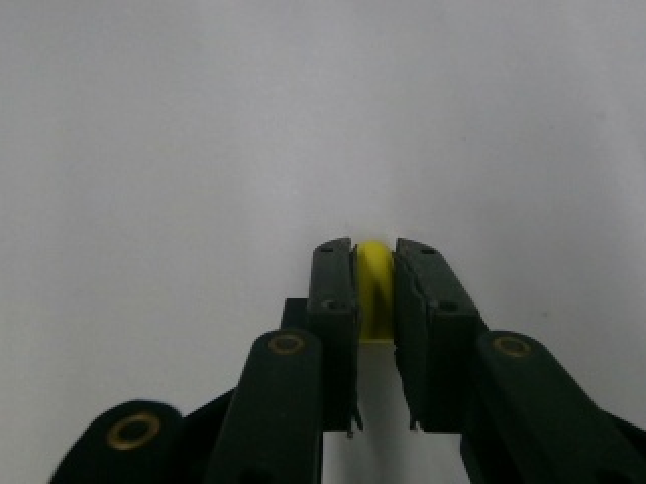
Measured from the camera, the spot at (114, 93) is 0.131 m away.
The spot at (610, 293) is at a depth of 0.112 m.
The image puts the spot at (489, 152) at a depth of 0.122 m.
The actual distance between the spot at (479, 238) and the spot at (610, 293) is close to 0.036 m.
